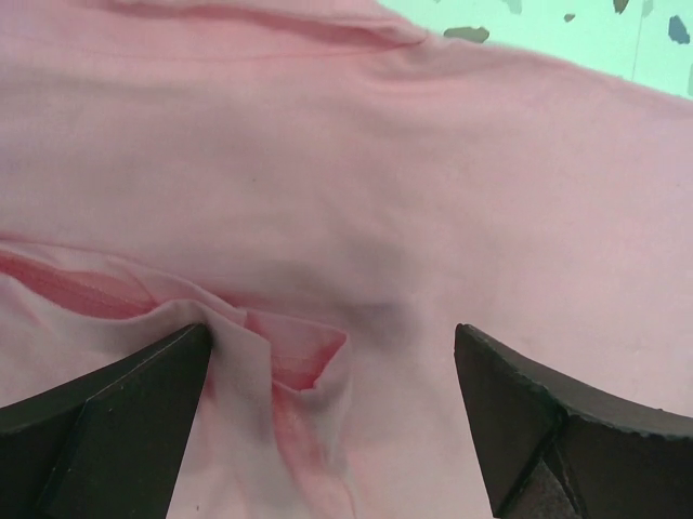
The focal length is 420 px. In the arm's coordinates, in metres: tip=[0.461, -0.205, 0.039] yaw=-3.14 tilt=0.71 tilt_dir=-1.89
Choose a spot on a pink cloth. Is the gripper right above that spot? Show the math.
Pink cloth: pixel (326, 181)
Where the gripper would land: (317, 314)
Gap right in the picture ≈ 0.004 m
Gap up in the picture ≈ 0.052 m
Picture right, in the arm's axes = (cos(yaw), sin(yaw)) = (cos(-3.14), sin(-3.14)) = (-1.000, -0.002)
Picture up, in the arm's axes = (-sin(yaw), cos(yaw)) = (0.002, -1.000)
Move = gap right × picture right + gap up × picture up = 0.004 × (-1.000, -0.002) + 0.052 × (0.002, -1.000) = (-0.004, -0.052) m
Target = tip + move = (0.461, -0.205) + (-0.004, -0.052) = (0.457, -0.257) m
Distance to move = √((-0.004)² + (-0.052)²) = 0.052 m
Lined up (within 0.02 m)? 0.052 ≥ 0.02, so no
